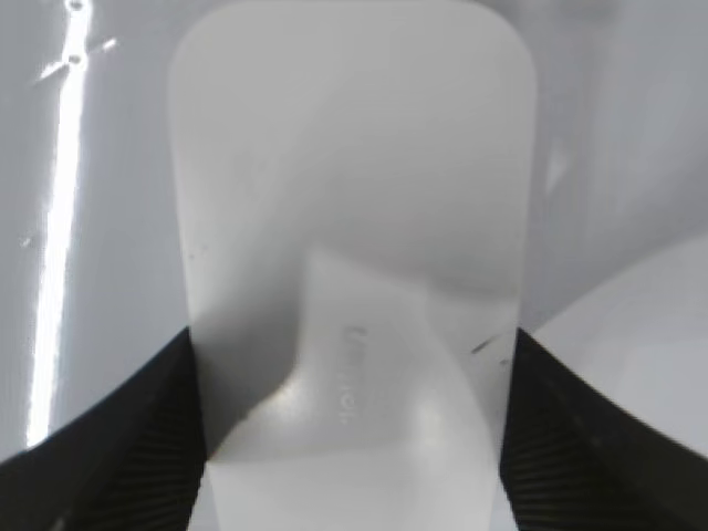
Prompt: I need to know which of the point at (682,260) and the point at (367,124) is farther from the camera.
Response: The point at (682,260).

Prompt: distance camera the point at (319,477)
(Unit: centimetres)
Response: 11.4 centimeters.

Prompt: Give me the depth of the point at (679,64). (Unit: centimetres)
Response: 10.1 centimeters.

